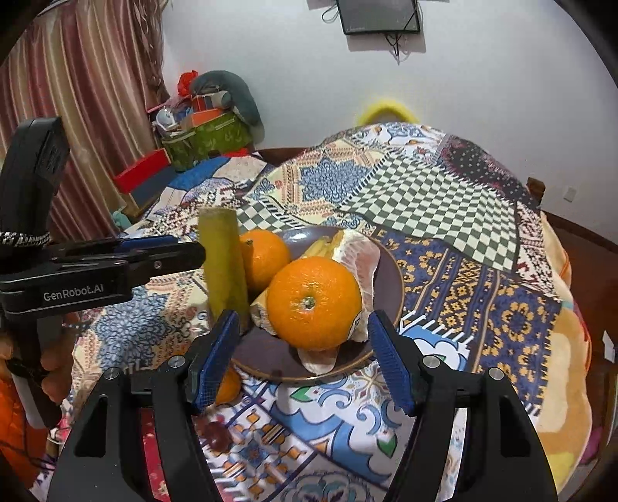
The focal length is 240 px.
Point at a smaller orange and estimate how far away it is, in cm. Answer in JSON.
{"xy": [228, 391], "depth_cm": 15.5}
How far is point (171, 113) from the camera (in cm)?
137.4
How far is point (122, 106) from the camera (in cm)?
108.0
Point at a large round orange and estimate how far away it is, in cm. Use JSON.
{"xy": [314, 302], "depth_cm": 13.5}
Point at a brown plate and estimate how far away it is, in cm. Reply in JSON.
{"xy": [262, 354], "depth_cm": 18.4}
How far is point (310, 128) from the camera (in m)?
1.375
